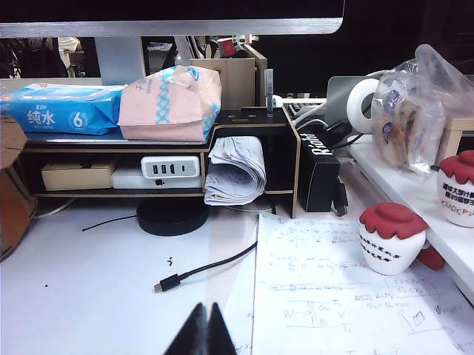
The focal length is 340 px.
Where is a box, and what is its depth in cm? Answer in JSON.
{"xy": [91, 173], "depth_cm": 46.8}
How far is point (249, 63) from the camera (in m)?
0.607
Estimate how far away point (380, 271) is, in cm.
37.2
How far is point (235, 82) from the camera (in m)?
0.618
